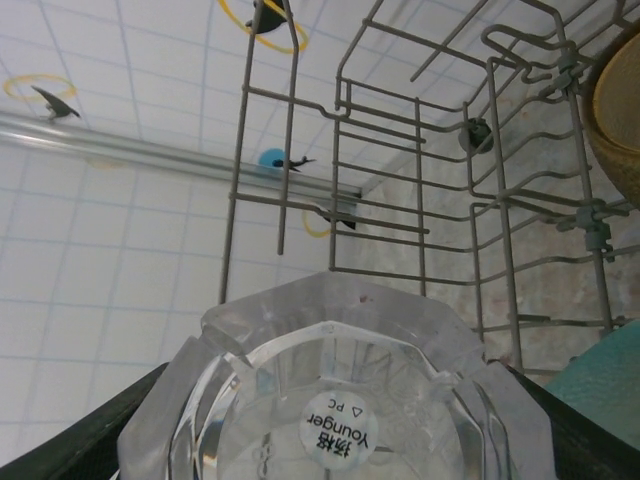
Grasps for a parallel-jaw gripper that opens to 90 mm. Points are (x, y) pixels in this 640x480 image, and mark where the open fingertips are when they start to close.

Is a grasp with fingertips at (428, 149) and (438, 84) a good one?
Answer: Yes

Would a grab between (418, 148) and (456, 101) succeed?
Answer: Yes

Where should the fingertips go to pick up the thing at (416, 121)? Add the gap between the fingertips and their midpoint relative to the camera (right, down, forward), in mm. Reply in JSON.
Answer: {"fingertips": [[424, 153], [460, 112]], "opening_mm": 60, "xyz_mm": [114, -103, 379]}

